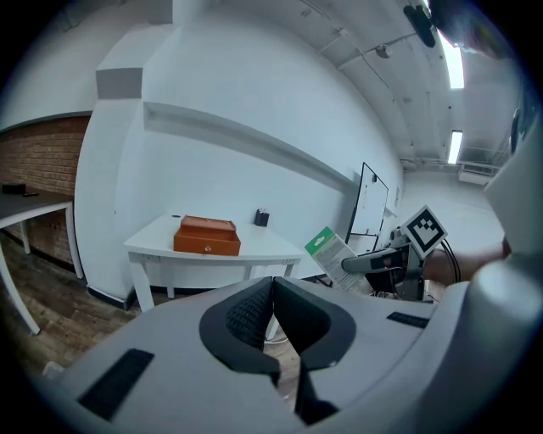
The held carton at column 333, row 253 further away than the point at column 243, row 253? Reply YES or NO.
NO
Camera distance of the point at column 177, row 242, in inches? Digits only.
16.2
Please estimate how far the held carton at column 333, row 253 lies from the small dark holder at column 261, row 218. I need it in inches. Digits only.
38.3
What is the direct line distance between the point at column 383, row 225 and the point at column 249, row 141, in inches? Digits only.
157.4
Along the viewing direction, how far away is the small dark holder at column 261, row 218, in inches? Digits only.
46.9
